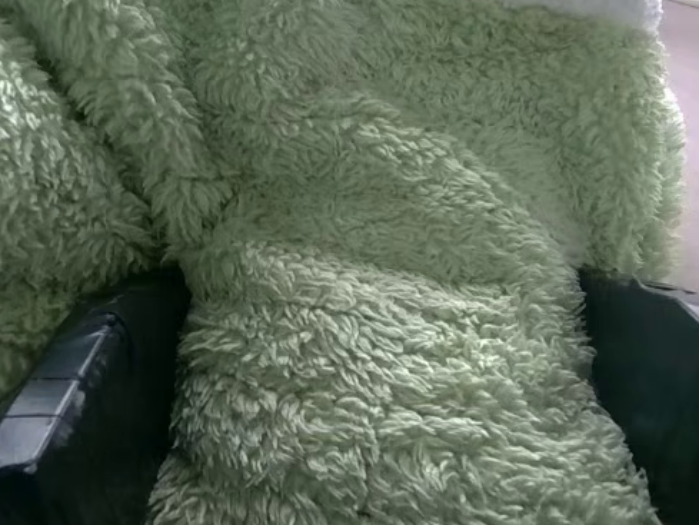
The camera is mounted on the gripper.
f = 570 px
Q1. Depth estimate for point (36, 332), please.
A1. About 7.4 centimetres

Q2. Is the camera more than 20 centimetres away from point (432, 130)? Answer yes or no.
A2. No

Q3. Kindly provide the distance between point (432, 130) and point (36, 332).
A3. About 6.4 centimetres

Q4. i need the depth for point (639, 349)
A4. About 8.1 centimetres

